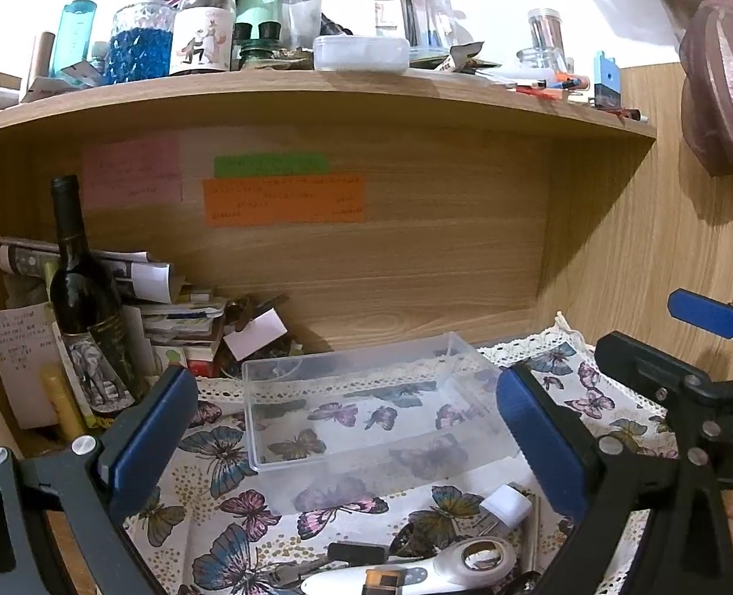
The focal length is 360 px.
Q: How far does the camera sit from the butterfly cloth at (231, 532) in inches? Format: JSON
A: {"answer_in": 9.4}
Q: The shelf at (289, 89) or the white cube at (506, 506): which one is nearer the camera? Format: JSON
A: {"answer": "shelf"}
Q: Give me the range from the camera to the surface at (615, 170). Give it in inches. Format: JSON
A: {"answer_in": 15.0}
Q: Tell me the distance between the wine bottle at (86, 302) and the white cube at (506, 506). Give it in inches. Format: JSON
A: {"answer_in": 15.2}
